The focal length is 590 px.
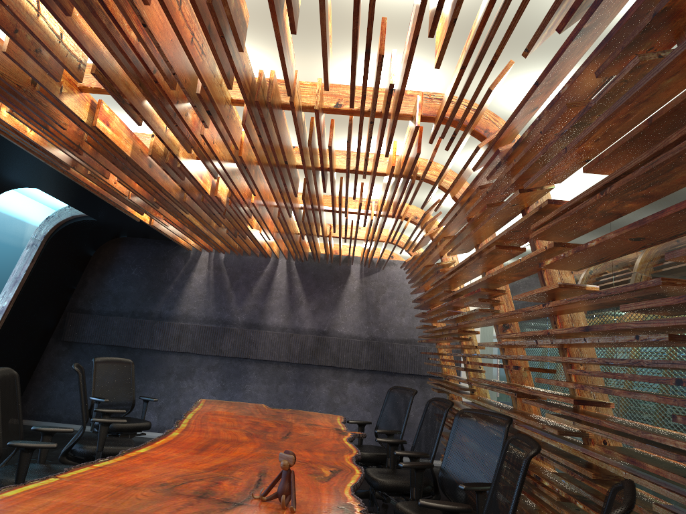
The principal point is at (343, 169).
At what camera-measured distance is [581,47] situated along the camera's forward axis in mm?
2434

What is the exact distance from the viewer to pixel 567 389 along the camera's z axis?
570cm

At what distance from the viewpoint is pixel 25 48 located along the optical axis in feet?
10.0

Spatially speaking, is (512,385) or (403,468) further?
(403,468)

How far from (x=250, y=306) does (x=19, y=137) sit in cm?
580

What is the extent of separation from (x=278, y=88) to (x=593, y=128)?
2.01 meters

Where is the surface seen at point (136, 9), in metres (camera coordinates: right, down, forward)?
(-0.91, -0.70, 2.58)

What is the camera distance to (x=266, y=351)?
9.46 m

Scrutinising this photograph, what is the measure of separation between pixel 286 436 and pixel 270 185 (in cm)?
215

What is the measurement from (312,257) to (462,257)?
8.44ft

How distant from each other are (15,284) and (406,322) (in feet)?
19.2

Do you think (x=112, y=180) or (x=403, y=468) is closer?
(x=112, y=180)

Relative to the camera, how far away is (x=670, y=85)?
77.6 inches

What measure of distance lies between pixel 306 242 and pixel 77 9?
22.1 ft

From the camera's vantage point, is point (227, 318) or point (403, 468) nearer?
point (403, 468)

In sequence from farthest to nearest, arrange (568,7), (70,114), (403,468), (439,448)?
(439,448) > (403,468) > (70,114) > (568,7)

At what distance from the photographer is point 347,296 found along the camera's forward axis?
9.74 metres

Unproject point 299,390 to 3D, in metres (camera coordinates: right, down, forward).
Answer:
(-0.70, 3.51, 9.31)

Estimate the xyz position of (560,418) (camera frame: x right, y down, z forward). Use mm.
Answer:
(1180, 1357, 3190)

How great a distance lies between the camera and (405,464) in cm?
429

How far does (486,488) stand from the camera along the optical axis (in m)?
3.78

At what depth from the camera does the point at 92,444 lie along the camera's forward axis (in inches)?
203

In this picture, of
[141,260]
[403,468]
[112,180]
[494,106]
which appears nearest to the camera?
[494,106]
